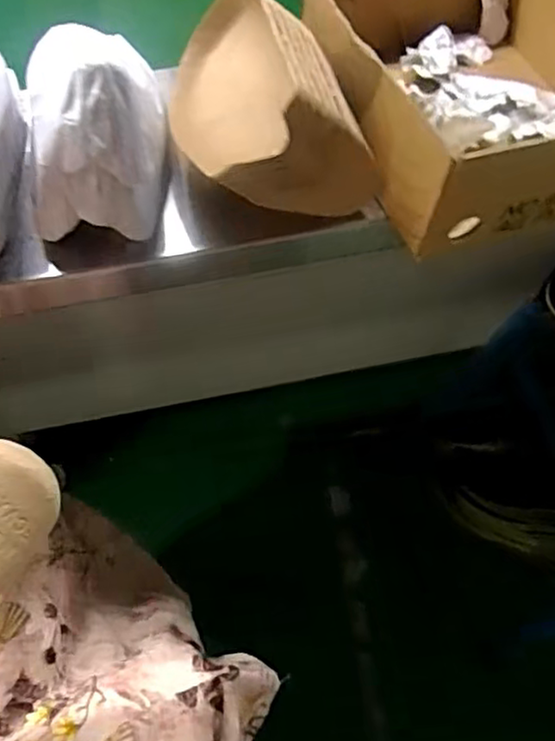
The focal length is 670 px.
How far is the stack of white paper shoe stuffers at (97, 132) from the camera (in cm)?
45.4
